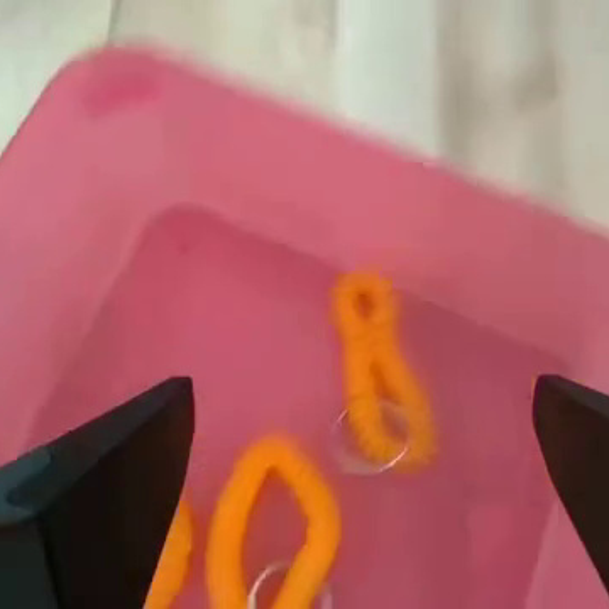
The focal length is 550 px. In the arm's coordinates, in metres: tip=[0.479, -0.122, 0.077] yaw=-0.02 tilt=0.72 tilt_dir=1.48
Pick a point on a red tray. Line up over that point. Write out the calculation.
Red tray: pixel (29, 322)
Where the gripper would land: (338, 450)
Offset right in the image ~ -0.105 m
Offset up in the image ~ 0.041 m
Image right, in the arm's axes = (cos(yaw), sin(yaw)) = (cos(-0.02), sin(-0.02)) = (1.000, -0.020)
Image up, in the arm's axes = (-sin(yaw), cos(yaw)) = (0.020, 1.000)
Move = offset right * image right + offset up * image up = -0.105 * (1.000, -0.020) + 0.041 * (0.020, 1.000) = (-0.104, 0.043) m
Goal = tip + move = (0.479, -0.122) + (-0.104, 0.043) = (0.375, -0.079) m
Length of the move = sqrt((-0.104)**2 + 0.043**2) = 0.113 m
Lined up to begin with (within 0.02 m)? 0.113 >= 0.02, so no
